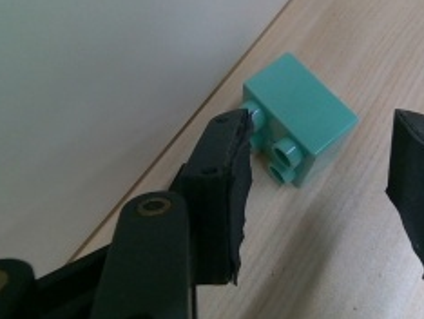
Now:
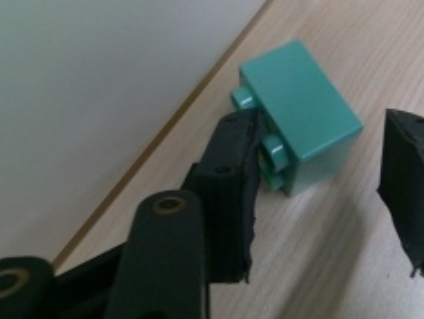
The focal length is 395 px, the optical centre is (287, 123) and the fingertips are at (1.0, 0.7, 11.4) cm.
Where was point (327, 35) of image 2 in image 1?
[348, 17]
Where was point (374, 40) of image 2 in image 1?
[388, 24]
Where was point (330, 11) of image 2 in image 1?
out of view
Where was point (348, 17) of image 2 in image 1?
[367, 3]
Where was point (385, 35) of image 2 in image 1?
[397, 20]
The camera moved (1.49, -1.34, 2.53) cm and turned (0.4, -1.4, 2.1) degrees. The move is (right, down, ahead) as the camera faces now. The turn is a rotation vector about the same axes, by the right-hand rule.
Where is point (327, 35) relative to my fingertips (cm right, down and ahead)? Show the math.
In image 1: (348, 17)
Lens distortion: small
Corrected for the turn = (348, 17) rotated by (-0.4, 1.4, -2.1) degrees = (354, 17)
Parallax in x = 354 - 327 = 27 px
Pixels from centre = 354 - 287 = 67 px
Depth = (focal length * move right - pixels from centre * move ahead) / parallax = (395 * 1.49 - 67 * 2.53) / 27 = (588.55 - 169.51) / 27 = 419.04 / 27 = 15.5 cm
Right of the camera = (x - centre x) * depth / focal length = (327 - 287) * 15.5 / 395 = 1.6 cm
Down from the camera = (y - centre y) * depth / focal length = (35 - 123) * 15.5 / 395 = -3.5 cm
From the fingertips = (right, down, depth) - fingertips = (1.6, -3.5, 15.5) - (1.0, 0.7, 11.4) = (0.6, -4.2, 4.1) cm
Between the fingers? no
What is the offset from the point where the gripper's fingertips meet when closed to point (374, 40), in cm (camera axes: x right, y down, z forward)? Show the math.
In image 1: (388, 24)
Lens distortion: small
Corrected for the turn = (388, 24) rotated by (-0.4, 1.4, -2.1) degrees = (394, 22)
Parallax in x = 394 - 374 = 20 px
Pixels from centre = 394 - 287 = 107 px
Depth = (focal length * move right - pixels from centre * move ahead) / parallax = (395 * 1.49 - 107 * 2.53) / 20 = (588.55 - 270.71) / 20 = 317.84 / 20 = 15.9 cm
Right of the camera = (x - centre x) * depth / focal length = (374 - 287) * 15.9 / 395 = 3.5 cm
Down from the camera = (y - centre y) * depth / focal length = (40 - 123) * 15.9 / 395 = -3.3 cm
From the fingertips = (right, down, depth) - fingertips = (3.5, -3.3, 15.9) - (1.0, 0.7, 11.4) = (2.5, -4.0, 4.5) cm
Between the fingers? no
